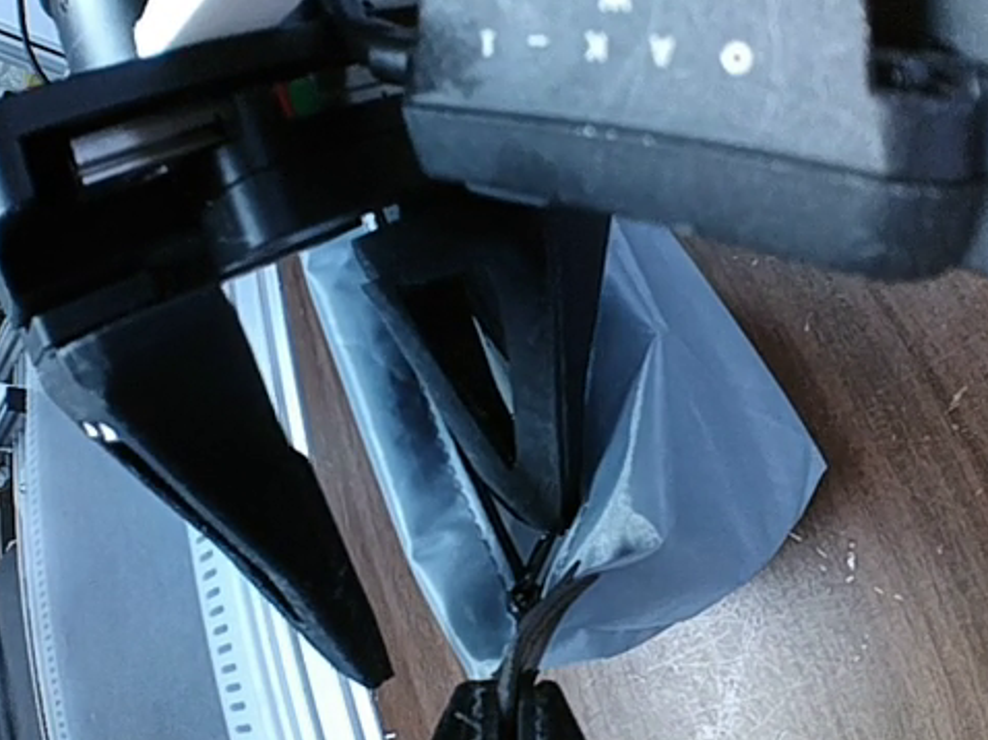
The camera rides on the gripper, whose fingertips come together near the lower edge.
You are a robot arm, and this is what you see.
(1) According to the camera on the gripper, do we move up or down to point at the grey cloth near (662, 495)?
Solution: up
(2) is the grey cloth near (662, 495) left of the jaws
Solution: No.
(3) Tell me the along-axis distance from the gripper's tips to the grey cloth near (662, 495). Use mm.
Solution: 31
